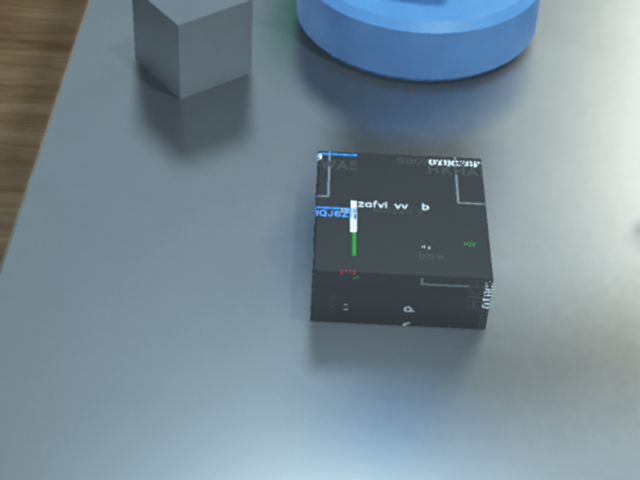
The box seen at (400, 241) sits 56.5 cm from the camera.
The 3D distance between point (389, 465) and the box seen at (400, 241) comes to 9.8 cm.
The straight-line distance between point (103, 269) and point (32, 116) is 131.4 cm.
